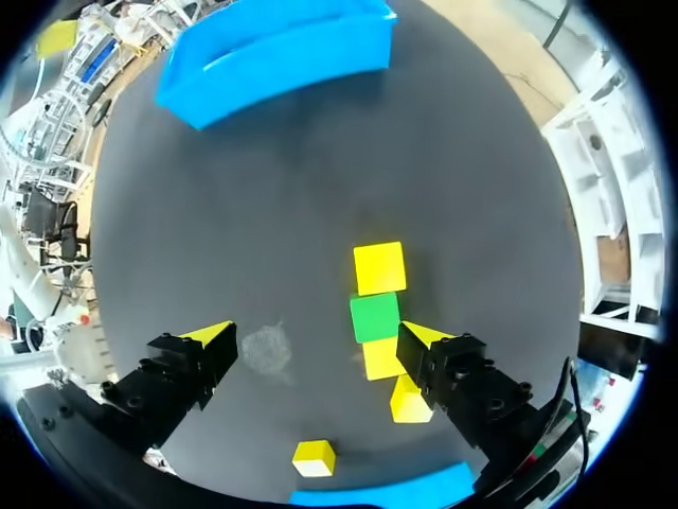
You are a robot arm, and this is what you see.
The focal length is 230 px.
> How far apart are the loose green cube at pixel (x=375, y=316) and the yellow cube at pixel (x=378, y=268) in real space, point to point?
Between the loose green cube at pixel (x=375, y=316) and the yellow cube at pixel (x=378, y=268), the distance is 2.9 cm.
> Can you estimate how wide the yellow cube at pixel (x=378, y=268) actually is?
The true width of the yellow cube at pixel (x=378, y=268) is 2.9 cm.
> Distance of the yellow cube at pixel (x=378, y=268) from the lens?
The estimated depth of the yellow cube at pixel (x=378, y=268) from the camera is 12.9 cm.
